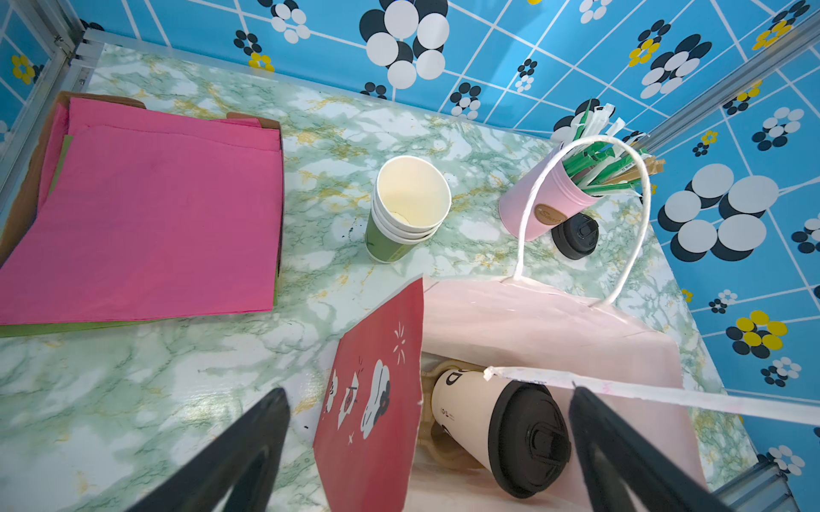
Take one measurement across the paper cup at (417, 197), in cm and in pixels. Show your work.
Real size ≈ 9.0 cm
Endpoints: (378, 174), (446, 215)
Size in the image = √((446 - 378)² + (215 - 174)²) = 79 px
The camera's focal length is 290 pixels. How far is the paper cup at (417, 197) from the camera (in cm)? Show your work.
Depth = focal length × real size / size in the image = 290 × 9.0 / 79 = 33.0 cm
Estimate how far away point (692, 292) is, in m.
0.73
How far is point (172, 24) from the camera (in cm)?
44.0
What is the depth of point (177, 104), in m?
0.41
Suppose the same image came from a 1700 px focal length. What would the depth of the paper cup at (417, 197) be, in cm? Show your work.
Depth = focal length × real size / size in the image = 1700 × 9.0 / 79 = 193.7 cm
